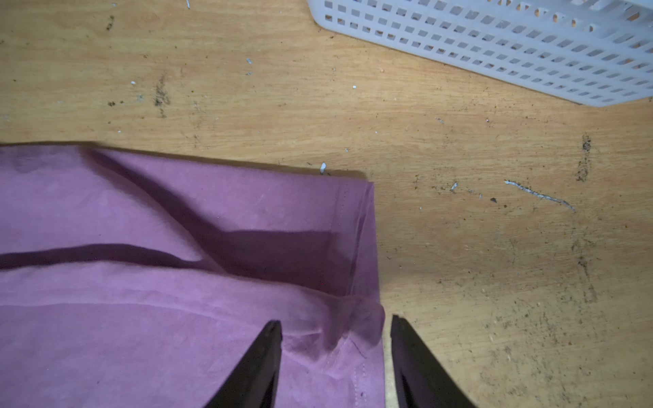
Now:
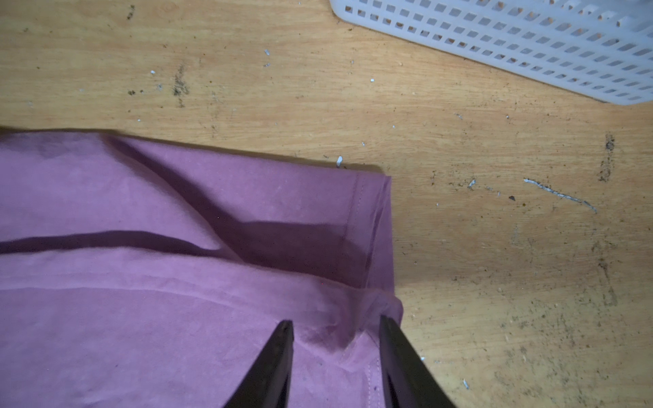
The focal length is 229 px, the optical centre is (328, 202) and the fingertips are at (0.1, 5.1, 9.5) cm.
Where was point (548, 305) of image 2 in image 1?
[531, 304]
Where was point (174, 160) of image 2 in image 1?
[156, 171]
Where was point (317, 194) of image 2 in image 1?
[300, 202]
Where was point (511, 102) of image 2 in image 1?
[490, 106]
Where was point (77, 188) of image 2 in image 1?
[54, 203]
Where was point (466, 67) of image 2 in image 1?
[446, 72]
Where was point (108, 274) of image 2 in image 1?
[88, 289]
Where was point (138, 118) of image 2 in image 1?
[119, 130]
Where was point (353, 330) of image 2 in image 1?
[336, 338]
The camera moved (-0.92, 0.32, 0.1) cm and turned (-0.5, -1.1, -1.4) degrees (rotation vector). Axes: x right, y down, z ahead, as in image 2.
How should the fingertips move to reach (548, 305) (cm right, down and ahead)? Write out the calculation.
In image 1: (531, 304)
Lens distortion: small, but non-square pixels can throw off triangulation
Estimated depth ~ 17.8 cm
Right of the camera ~ 17.2 cm
Down from the camera ~ 7.5 cm
From the fingertips = (right, down, depth) - fingertips = (17.2, 7.5, 17.8) - (0.1, 5.1, 9.5) = (17.1, 2.4, 8.3) cm
Between the fingers? no
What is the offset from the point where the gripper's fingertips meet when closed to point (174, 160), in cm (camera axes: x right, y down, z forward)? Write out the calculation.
In image 1: (156, 171)
Lens distortion: small
Without the rotation = (156, 171) rotated by (0.5, 1.1, 1.4) degrees = (163, 165)
Disparity in x = 163 - 174 = -11 px
Pixels from centre = 163 - 328 = -165 px
Depth = (focal length * move right - pixels from centre * move ahead) / disparity = (229 * (-0.92) - (-165) * 0.1) / (-11) = (-210.68 - (-16.5)) / (-11) = -194.18 / (-11) = 17.7 cm
Right of the camera ~ -12.0 cm
Down from the camera ~ -3.0 cm
From the fingertips = (right, down, depth) - fingertips = (-12.0, -3.0, 17.7) - (0.1, 5.1, 9.5) = (-12.1, -8.1, 8.2) cm
Between the fingers? no
